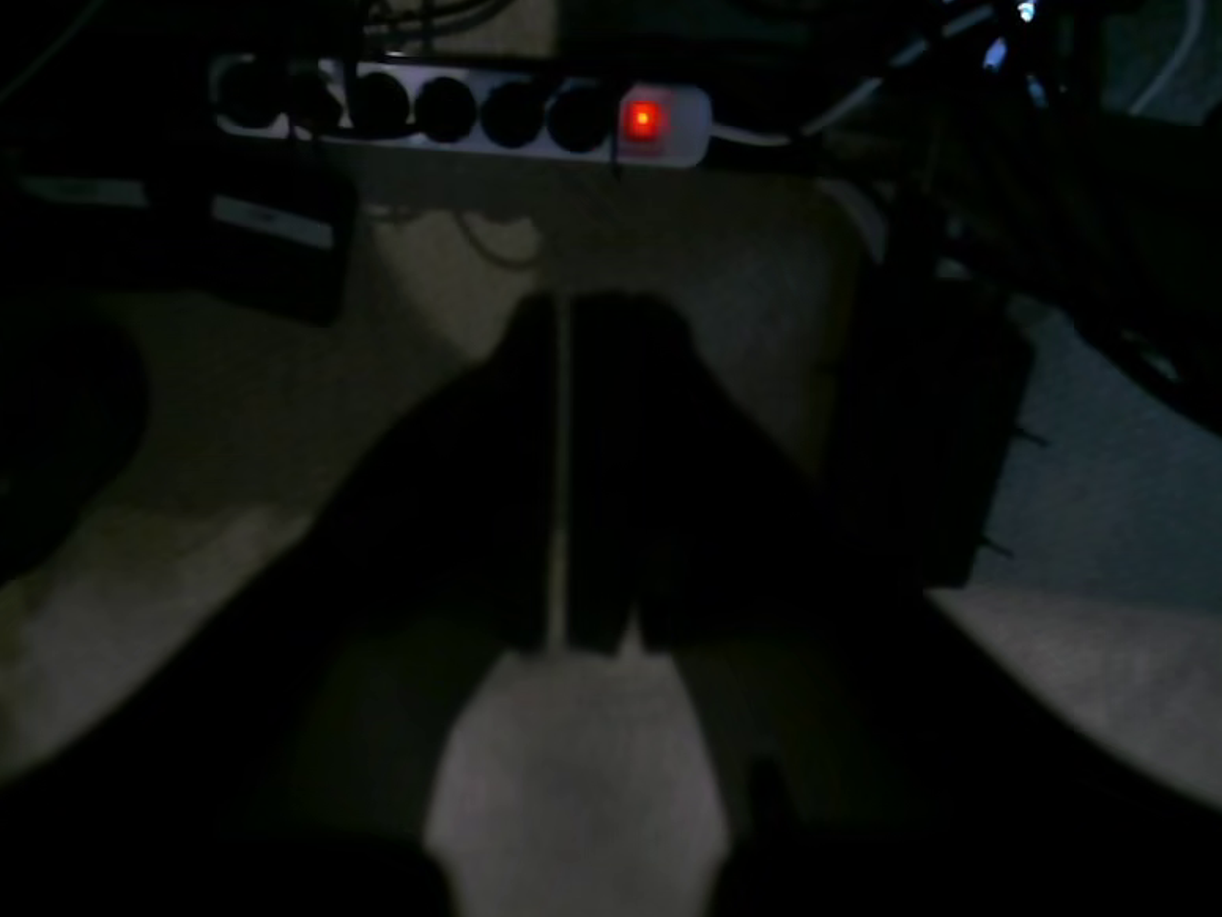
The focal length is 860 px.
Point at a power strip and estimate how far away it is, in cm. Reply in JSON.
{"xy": [425, 104], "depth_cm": 52.5}
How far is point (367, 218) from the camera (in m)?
0.658
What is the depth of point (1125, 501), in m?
0.686
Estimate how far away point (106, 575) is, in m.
0.827
